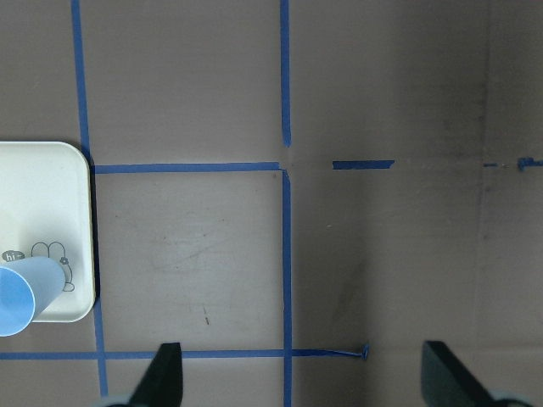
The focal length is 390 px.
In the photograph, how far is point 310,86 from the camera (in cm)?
46.4

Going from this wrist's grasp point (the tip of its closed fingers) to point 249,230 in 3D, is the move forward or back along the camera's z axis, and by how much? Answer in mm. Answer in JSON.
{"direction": "forward", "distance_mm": 326}

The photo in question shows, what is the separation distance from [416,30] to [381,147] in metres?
0.139

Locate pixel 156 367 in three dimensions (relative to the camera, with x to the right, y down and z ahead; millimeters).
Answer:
(-38, 52, 124)

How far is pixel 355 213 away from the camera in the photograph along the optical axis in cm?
48.3

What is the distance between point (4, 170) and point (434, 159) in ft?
1.710

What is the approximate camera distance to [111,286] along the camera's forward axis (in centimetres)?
49.6

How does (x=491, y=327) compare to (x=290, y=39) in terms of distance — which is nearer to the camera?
(x=290, y=39)

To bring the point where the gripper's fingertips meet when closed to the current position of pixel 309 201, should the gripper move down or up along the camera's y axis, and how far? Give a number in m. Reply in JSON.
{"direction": "up", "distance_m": 0.061}

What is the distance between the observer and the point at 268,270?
0.493 meters

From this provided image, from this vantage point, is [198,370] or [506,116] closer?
[506,116]

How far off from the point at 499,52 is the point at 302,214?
0.300 m

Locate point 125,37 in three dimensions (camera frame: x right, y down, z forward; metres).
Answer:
(-0.174, -0.193, 0.457)

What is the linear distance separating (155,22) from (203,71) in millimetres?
77

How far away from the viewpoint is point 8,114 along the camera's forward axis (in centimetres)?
46.8

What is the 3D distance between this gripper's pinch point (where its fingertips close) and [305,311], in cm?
34.9

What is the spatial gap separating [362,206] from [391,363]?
210 millimetres

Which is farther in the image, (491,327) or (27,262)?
(491,327)

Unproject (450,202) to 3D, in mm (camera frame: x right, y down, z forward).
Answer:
(216, -1, 481)

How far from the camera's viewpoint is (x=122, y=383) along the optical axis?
0.513 m

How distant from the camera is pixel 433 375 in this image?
136mm

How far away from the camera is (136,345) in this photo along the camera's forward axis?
0.506m

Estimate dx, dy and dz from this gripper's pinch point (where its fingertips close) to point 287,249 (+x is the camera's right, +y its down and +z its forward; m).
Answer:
(0.003, 0.000, 0.329)

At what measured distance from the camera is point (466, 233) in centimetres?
48.6

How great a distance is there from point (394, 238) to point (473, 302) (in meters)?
0.132
